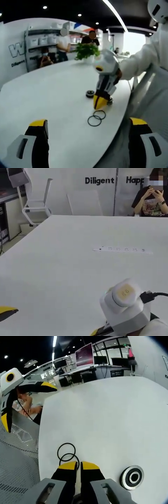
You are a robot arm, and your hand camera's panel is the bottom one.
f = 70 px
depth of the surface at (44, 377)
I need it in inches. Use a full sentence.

In this image, the depth of the surface at (44, 377) is roughly 154.9 in.

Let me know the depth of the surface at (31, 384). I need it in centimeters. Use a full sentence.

Relative to the camera, the surface at (31, 384) sits at a depth of 15.1 cm.

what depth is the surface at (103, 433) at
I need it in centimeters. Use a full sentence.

From the lens, the surface at (103, 433) is about 16.1 cm away.

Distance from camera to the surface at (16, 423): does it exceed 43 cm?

no

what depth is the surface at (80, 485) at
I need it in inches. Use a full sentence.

The estimated depth of the surface at (80, 485) from the camera is 3.5 in.

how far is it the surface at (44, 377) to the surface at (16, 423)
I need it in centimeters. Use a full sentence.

The surface at (44, 377) and the surface at (16, 423) are 536.5 cm apart.

